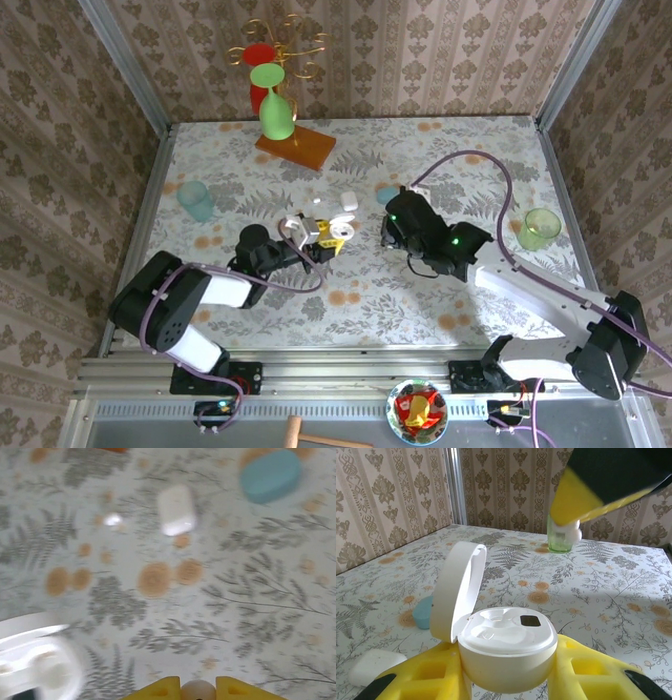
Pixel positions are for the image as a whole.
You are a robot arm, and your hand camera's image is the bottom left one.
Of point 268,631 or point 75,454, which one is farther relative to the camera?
point 75,454

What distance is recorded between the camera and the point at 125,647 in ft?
1.034

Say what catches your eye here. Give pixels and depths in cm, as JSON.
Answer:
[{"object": "closed white oblong case", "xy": [176, 509], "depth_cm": 31.1}, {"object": "floral desk", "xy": [323, 592], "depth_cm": 24.1}, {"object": "pale blue oval case", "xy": [272, 475], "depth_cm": 26.8}]

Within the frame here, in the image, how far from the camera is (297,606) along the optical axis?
247mm

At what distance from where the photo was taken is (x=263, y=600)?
0.862ft

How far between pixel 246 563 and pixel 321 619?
87mm

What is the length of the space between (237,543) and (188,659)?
12.9 cm

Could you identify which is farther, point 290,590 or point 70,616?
point 70,616

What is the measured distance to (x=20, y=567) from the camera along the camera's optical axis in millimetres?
430

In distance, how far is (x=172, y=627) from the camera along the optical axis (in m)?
0.297

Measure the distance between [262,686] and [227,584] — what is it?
10.2 centimetres

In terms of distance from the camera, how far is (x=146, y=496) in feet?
1.190

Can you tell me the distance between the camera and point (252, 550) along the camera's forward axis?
281mm

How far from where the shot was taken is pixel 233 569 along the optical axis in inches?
11.22

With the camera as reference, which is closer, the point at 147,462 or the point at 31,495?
the point at 147,462

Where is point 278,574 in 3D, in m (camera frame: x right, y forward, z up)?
(0.106, 0.263, 0.000)

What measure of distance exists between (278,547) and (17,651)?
231 mm

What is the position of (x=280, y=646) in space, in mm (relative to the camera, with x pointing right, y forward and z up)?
(101, 244, -65)
